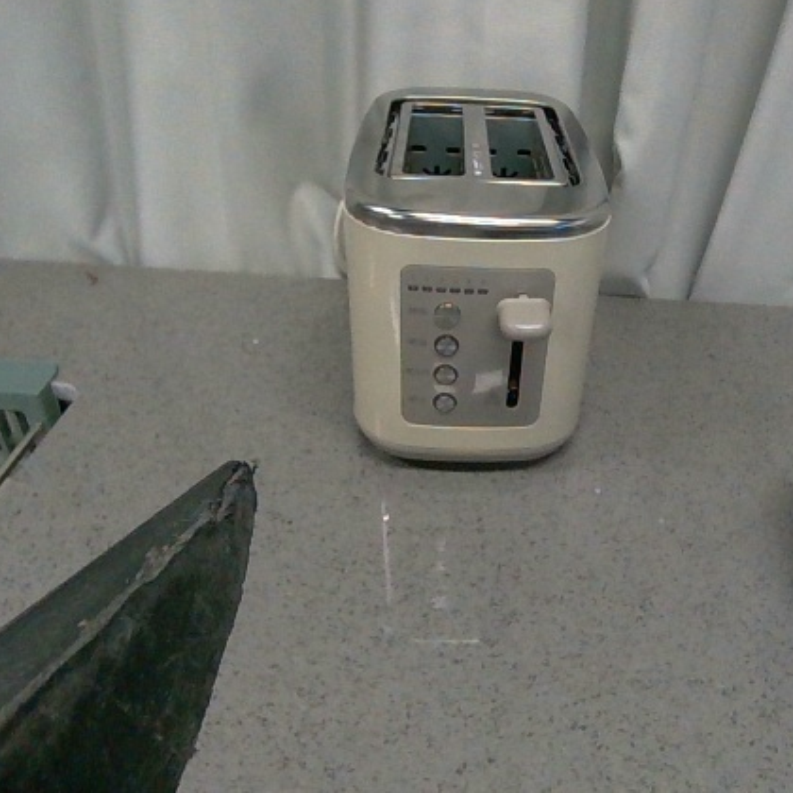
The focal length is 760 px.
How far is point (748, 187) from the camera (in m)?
0.635
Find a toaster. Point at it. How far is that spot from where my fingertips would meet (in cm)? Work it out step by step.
Where the fingertips would meet: at (566, 487), depth ≈ 10.2 cm
Toaster: at (472, 216), depth ≈ 39.3 cm
Forward = object depth − fingertip depth = 39.3 − 10.2 = 29.1 cm
Right of the fingertips ≈ -1.9 cm
Down from the fingertips ≈ -8.9 cm
Distance = √(forward² + right² + down²) = √(29.1² + (-1.9)² + (-8.9)²) = 30.5 cm
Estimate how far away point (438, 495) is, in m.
0.476
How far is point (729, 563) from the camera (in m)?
0.443
